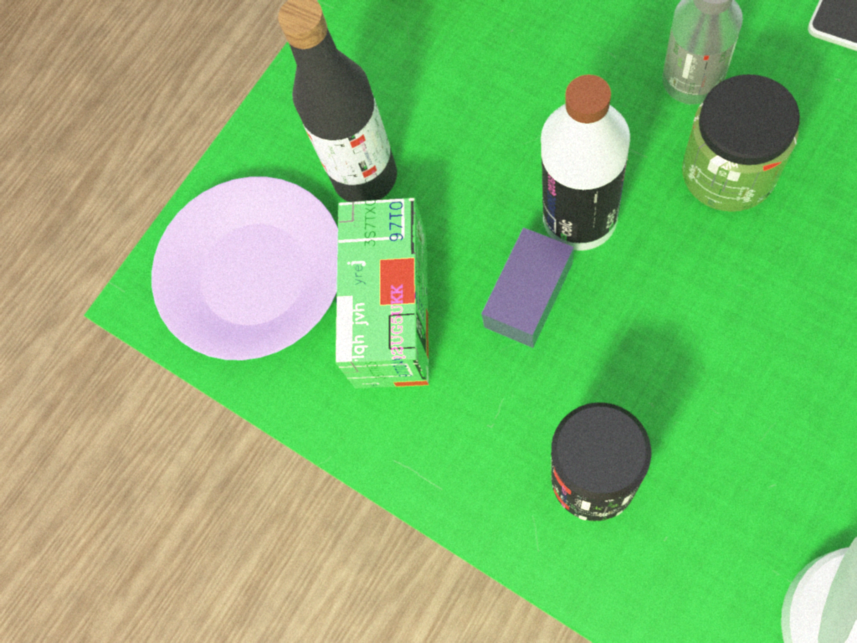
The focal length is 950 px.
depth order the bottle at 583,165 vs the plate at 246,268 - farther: the plate
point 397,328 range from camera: 717 mm
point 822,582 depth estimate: 664 mm
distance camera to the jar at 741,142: 713 mm
